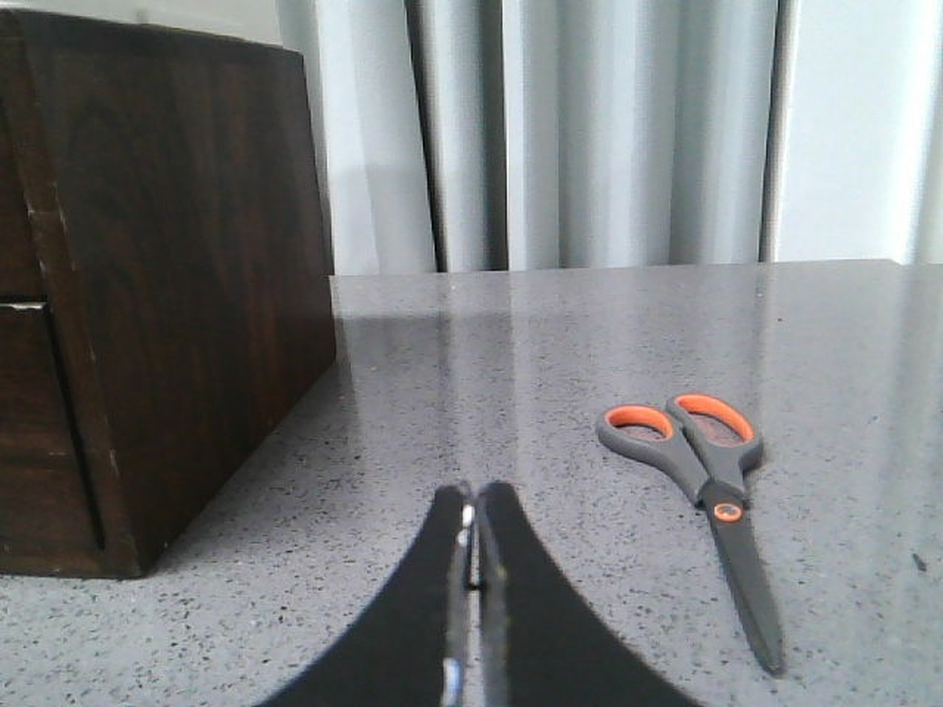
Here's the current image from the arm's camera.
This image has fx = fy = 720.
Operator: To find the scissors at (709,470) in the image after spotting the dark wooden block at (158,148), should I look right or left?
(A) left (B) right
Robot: B
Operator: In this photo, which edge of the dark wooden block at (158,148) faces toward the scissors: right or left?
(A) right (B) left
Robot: A
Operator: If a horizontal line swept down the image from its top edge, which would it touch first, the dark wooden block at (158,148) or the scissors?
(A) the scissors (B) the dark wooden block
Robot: B
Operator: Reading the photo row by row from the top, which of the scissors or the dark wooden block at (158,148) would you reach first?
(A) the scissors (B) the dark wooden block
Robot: B
